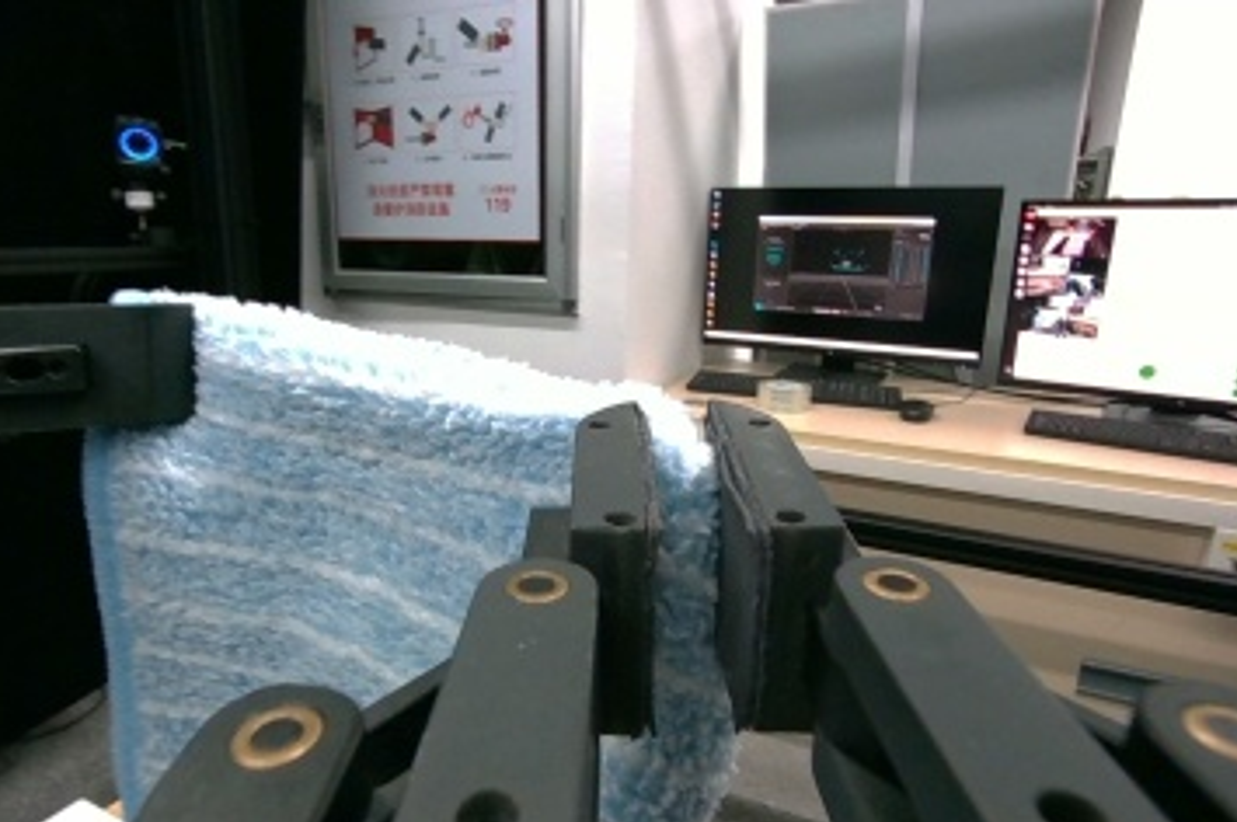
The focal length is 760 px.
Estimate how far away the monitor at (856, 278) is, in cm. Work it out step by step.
Real span ≈ 60.1 cm
Opposite edges: (704, 281), (990, 277)
Apparent span = √((990 − 704)² + (281 − 277)²) = 286 px
Distance = focal length × real span ÷ apparent span = 760 × 60.1 ÷ 286 = 159.7 cm
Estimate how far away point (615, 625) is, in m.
0.076
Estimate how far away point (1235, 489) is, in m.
1.077
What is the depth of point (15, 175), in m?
1.221
